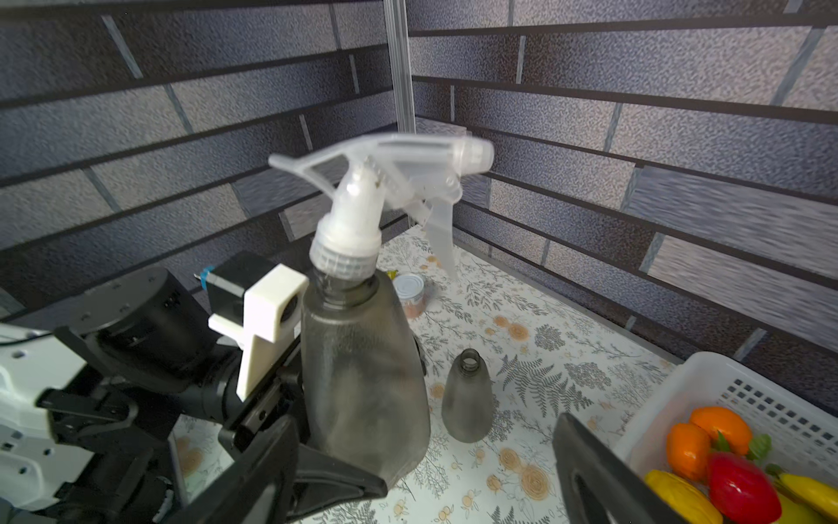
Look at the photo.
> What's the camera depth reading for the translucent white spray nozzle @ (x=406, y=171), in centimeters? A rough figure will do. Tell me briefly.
About 13 cm from the camera.
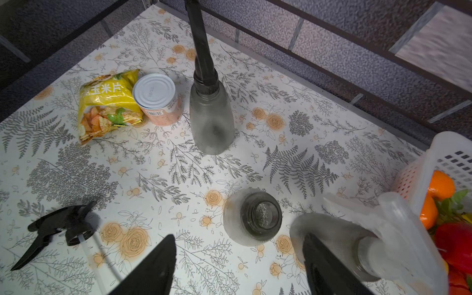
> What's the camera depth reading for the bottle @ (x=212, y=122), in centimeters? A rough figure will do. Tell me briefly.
About 25 cm from the camera.
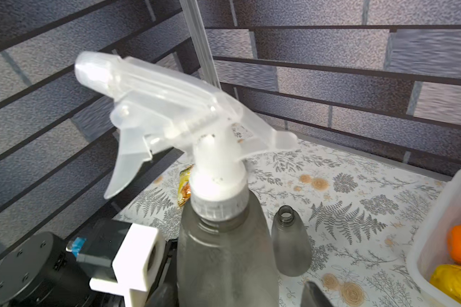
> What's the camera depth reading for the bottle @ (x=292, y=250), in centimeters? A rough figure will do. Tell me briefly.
About 43 cm from the camera.
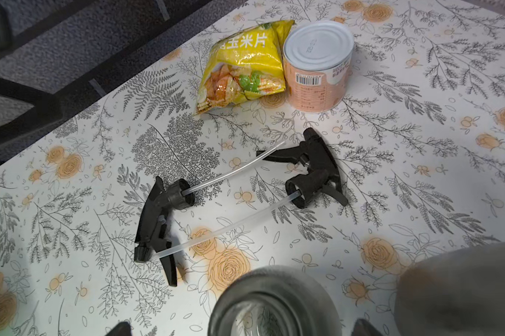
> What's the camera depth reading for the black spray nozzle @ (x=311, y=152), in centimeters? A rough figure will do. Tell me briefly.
About 27 cm from the camera.
